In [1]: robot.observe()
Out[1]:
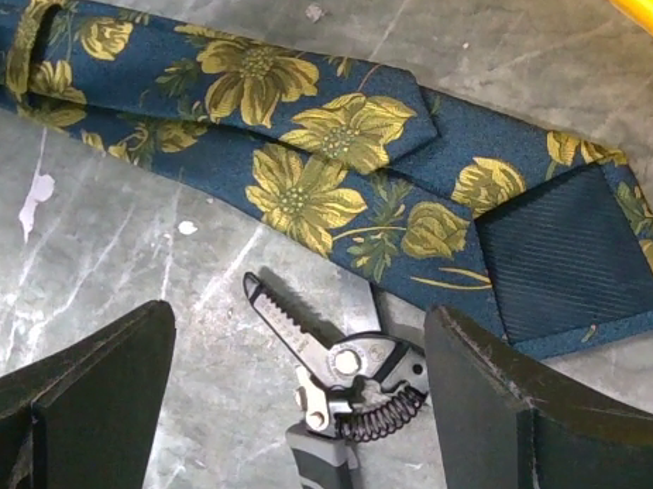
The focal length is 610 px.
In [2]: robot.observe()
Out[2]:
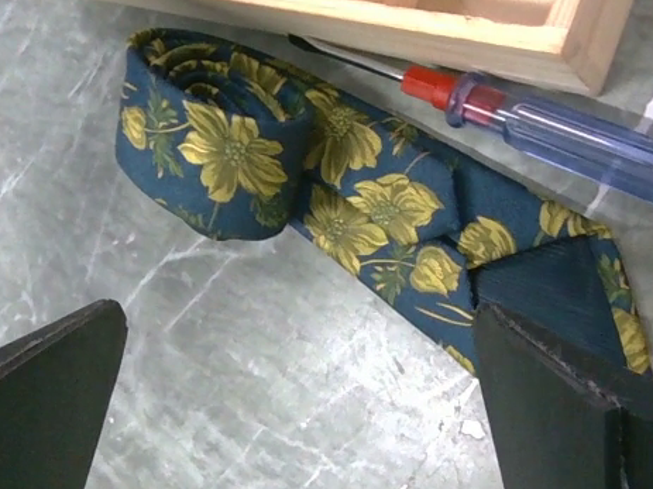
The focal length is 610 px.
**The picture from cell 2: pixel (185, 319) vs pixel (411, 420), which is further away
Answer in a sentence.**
In terms of distance to the camera, between pixel (185, 319) and pixel (411, 420) the larger belongs to pixel (185, 319).

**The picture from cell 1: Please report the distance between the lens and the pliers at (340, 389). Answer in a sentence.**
Seen from the camera, the pliers at (340, 389) lie at a depth of 213 mm.

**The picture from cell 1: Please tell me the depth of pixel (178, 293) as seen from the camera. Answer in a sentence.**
Pixel (178, 293) has a depth from the camera of 247 mm.

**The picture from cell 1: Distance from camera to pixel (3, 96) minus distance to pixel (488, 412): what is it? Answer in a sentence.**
Seen from the camera, pixel (3, 96) lies further off than pixel (488, 412) by about 172 mm.

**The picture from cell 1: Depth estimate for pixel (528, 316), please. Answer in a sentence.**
Seen from the camera, pixel (528, 316) lies at a depth of 187 mm.

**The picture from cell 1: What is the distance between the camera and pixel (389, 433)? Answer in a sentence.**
The image puts pixel (389, 433) at a depth of 210 mm.

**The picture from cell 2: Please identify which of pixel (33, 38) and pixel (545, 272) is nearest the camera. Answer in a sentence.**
Of pixel (33, 38) and pixel (545, 272), the one in front from the camera's view is pixel (545, 272).

